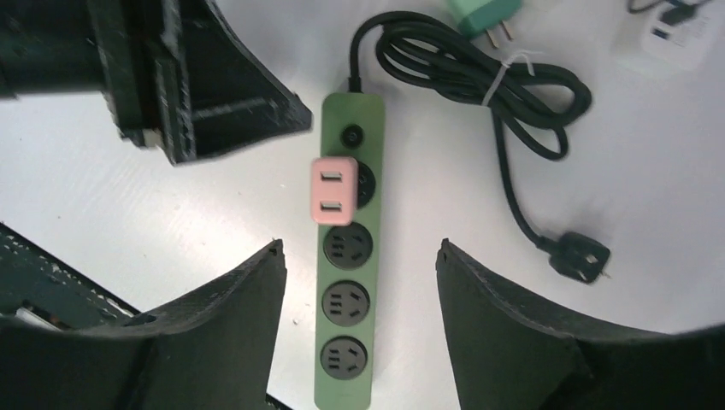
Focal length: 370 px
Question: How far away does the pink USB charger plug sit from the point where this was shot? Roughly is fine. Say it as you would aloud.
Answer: Two hundred eighteen millimetres

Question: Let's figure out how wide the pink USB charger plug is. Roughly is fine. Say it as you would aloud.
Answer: Twenty-seven millimetres

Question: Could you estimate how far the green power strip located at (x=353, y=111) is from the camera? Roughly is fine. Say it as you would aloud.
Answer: Two hundred sixty millimetres

